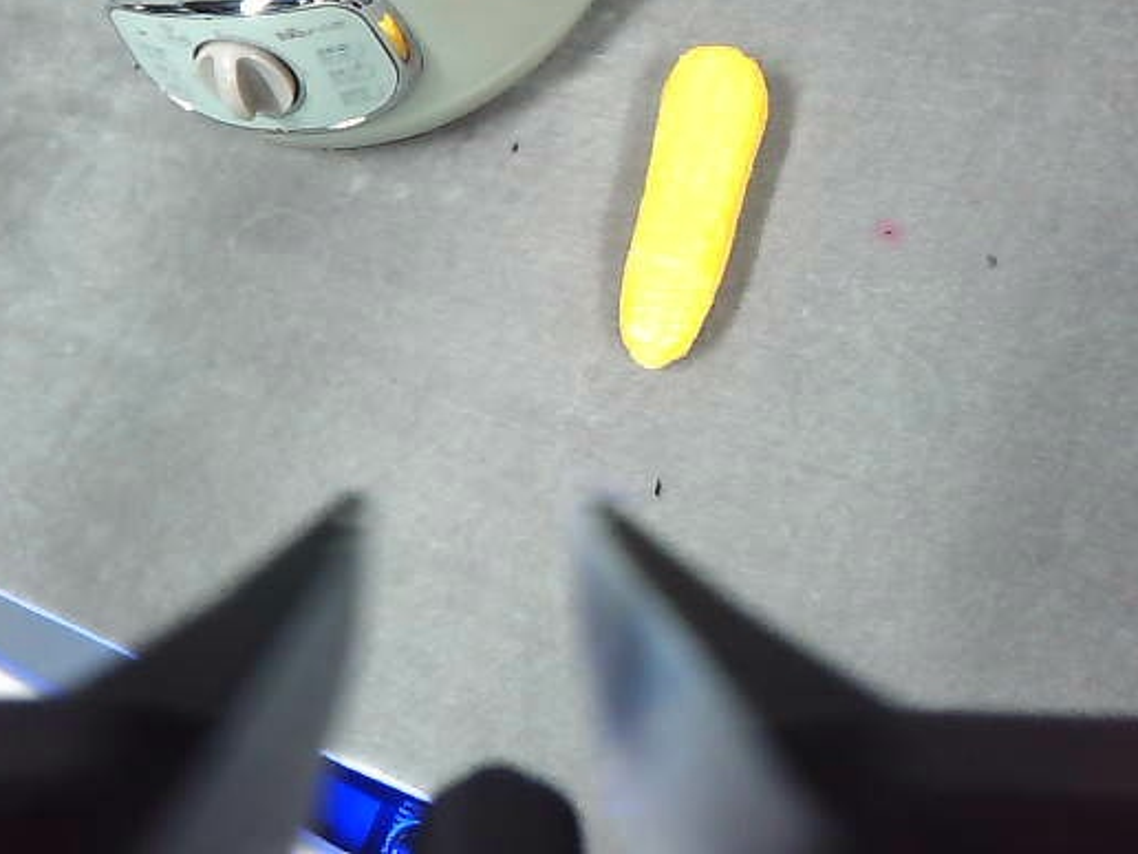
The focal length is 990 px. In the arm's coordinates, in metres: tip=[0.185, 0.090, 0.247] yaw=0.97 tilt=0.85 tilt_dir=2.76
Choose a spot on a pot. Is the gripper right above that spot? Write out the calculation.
Pot: pixel (340, 7)
Spot straight below the gripper: (644, 694)
Error right in the image: about -0.082 m
Error up in the image: about 0.217 m
Image right, in the arm's axes = (cos(yaw), sin(yaw)) = (cos(0.97), sin(0.97)) = (0.565, 0.825)
Image up, in the arm's axes = (-sin(yaw), cos(yaw)) = (-0.825, 0.565)
Move = error right * image right + error up * image up = -0.082 * (0.565, 0.825) + 0.217 * (-0.825, 0.565) = (-0.225, 0.055) m
Target = tip + move = (0.185, 0.090) + (-0.225, 0.055) = (-0.040, 0.145) m
Distance to move = sqrt((-0.225)^2 + 0.055^2) = 0.232 m
Lined up (within 0.02 m)? 0.232 >= 0.02, so no
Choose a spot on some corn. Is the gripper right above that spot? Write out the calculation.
Corn: pixel (693, 232)
Spot straight below the gripper: (644, 694)
Error right in the image: about 0.032 m
Error up in the image: about 0.157 m
Image right, in the arm's axes = (cos(yaw), sin(yaw)) = (cos(0.97), sin(0.97)) = (0.565, 0.825)
Image up, in the arm's axes = (-sin(yaw), cos(yaw)) = (-0.825, 0.565)
Move = error right * image right + error up * image up = 0.032 * (0.565, 0.825) + 0.157 * (-0.825, 0.565) = (-0.111, 0.115) m
Target = tip + move = (0.185, 0.090) + (-0.111, 0.115) = (0.074, 0.205) m
Distance to move = sqrt((-0.111)^2 + 0.115^2) = 0.160 m
Lined up (within 0.02 m)? 0.160 >= 0.02, so no
